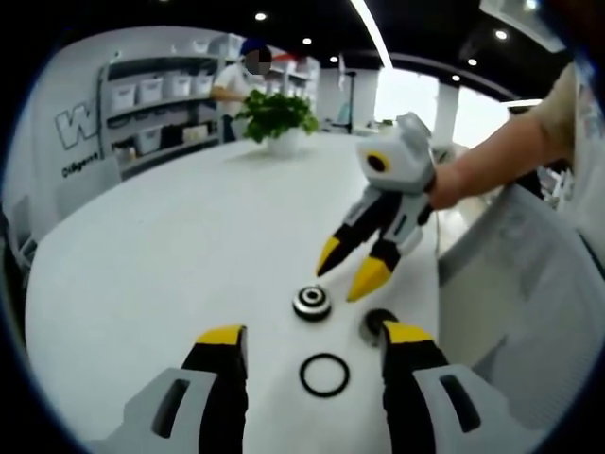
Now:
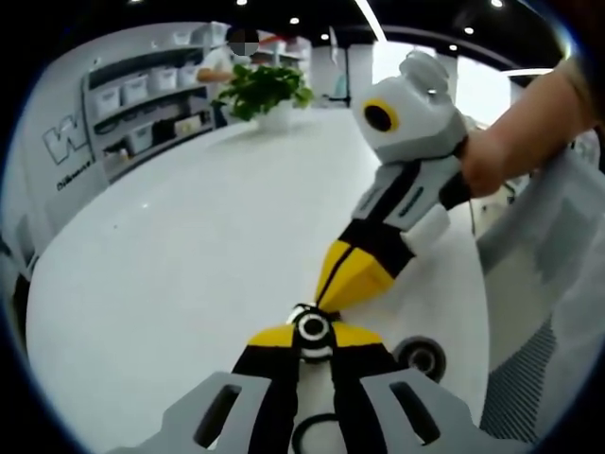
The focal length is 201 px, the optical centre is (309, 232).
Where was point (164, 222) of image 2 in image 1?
[193, 223]
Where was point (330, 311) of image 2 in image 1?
[324, 288]
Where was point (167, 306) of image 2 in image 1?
[204, 284]
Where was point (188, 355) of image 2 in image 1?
[224, 316]
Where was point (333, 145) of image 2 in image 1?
[332, 174]
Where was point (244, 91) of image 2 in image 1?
[258, 115]
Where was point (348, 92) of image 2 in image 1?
[350, 118]
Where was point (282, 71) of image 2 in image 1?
[294, 101]
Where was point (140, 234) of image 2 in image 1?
[169, 230]
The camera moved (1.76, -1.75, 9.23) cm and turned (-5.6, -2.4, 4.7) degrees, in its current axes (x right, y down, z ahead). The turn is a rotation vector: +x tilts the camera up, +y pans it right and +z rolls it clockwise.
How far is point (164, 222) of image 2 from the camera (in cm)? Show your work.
In image 1: (193, 223)
Lens distortion: too large to triangulate
Depth by eye: about 26.6 cm
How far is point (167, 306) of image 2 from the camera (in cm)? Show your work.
In image 1: (204, 284)
Lens distortion: too large to triangulate
Depth by eye: about 15.2 cm
